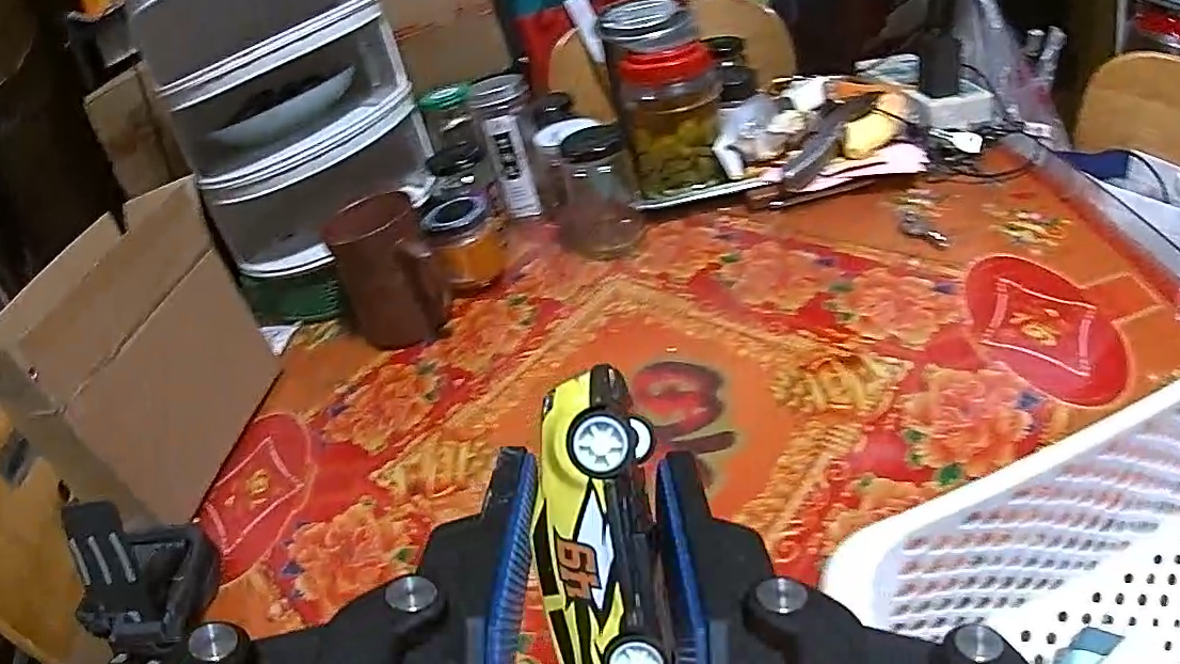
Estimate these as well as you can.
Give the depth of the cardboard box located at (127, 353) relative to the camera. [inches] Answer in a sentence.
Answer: The cardboard box located at (127, 353) sits 15.3 inches from the camera.
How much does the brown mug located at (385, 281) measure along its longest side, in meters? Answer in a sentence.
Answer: The estimate for the length of the brown mug located at (385, 281) is 0.138 meters.
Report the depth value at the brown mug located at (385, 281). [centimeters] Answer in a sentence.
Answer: The z-distance from the camera to the brown mug located at (385, 281) is 52.2 centimeters.
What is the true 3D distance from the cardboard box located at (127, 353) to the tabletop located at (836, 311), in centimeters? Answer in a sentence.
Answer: A straight line from the cardboard box located at (127, 353) to the tabletop located at (836, 311) would be 53.0 centimeters long.
